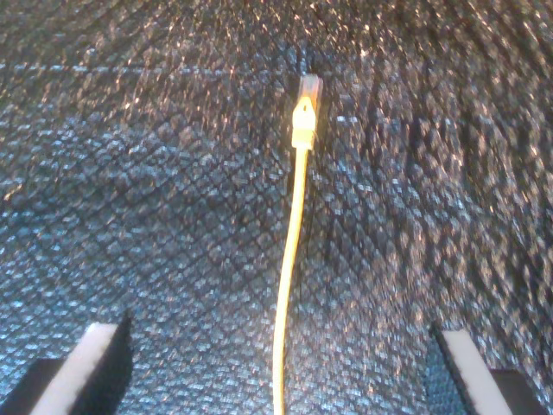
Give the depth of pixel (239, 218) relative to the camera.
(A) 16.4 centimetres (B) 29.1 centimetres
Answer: (B)
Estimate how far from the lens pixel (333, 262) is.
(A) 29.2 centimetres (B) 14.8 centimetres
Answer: (A)
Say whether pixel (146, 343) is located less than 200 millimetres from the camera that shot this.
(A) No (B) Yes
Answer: (A)
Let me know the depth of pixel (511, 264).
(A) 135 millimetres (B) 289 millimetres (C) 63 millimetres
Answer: (B)
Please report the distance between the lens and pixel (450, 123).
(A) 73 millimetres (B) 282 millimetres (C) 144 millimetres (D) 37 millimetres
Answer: (B)
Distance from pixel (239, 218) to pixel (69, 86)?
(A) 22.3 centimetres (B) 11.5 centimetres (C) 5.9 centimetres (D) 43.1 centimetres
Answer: (B)
